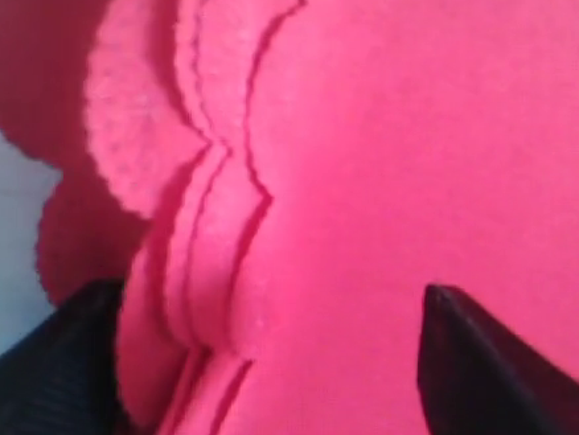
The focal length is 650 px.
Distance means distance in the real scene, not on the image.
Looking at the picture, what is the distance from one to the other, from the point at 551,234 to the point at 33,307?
12.2 centimetres

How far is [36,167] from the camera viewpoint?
10.9cm

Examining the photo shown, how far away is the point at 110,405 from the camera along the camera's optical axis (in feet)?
0.36

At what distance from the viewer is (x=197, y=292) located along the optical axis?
12.3 centimetres

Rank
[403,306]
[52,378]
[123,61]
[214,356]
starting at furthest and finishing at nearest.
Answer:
[403,306] → [214,356] → [123,61] → [52,378]

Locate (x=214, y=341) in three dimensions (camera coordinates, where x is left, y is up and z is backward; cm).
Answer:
(1.5, -2.4, -12.9)

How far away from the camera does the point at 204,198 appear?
0.12 metres

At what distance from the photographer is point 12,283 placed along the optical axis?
114 mm

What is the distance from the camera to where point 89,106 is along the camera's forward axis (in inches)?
4.22

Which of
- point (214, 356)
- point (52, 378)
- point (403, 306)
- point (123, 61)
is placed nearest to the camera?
point (52, 378)

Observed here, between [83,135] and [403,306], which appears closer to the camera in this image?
[83,135]

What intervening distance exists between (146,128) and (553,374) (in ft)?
0.24

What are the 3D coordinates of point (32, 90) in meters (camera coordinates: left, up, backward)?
(0.042, 0.020, -0.103)

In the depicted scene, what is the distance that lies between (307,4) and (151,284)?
2.30 inches

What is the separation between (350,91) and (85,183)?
0.05 meters

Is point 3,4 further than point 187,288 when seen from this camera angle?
No

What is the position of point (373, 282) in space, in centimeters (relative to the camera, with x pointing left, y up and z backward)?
(-1.9, -1.4, -14.7)

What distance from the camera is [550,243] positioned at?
16.7cm

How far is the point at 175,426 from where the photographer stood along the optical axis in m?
0.13

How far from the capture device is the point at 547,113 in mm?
152

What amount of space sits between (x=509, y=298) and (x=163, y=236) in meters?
0.09

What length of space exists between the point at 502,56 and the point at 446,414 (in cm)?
7.6
